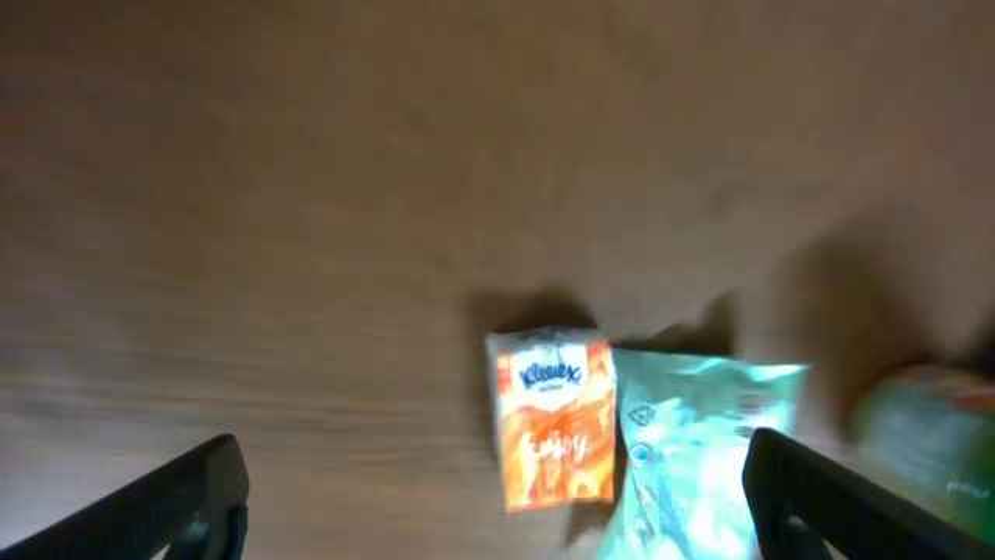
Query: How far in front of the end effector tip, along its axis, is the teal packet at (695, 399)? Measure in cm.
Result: About 10.3 centimetres
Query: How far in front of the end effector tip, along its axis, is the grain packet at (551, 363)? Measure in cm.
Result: About 10.2 centimetres
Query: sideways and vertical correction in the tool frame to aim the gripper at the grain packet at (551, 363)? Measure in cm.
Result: Right by 2.2 centimetres / down by 5.0 centimetres
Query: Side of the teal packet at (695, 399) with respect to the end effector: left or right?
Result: Right
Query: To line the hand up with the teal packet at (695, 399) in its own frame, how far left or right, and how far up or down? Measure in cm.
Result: Right by 8.6 centimetres / down by 7.0 centimetres
